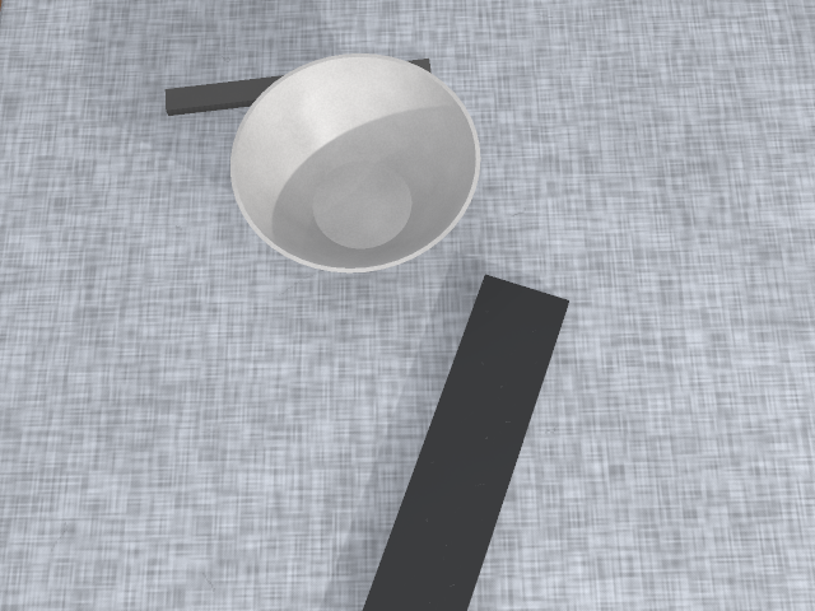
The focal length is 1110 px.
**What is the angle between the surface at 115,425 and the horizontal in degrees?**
0 degrees

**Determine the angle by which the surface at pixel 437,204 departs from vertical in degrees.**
36 degrees

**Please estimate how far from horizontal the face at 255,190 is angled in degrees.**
57 degrees

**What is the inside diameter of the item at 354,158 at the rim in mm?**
85 mm

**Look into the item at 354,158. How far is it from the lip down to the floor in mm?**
34 mm

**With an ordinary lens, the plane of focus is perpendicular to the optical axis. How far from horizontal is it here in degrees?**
22 degrees

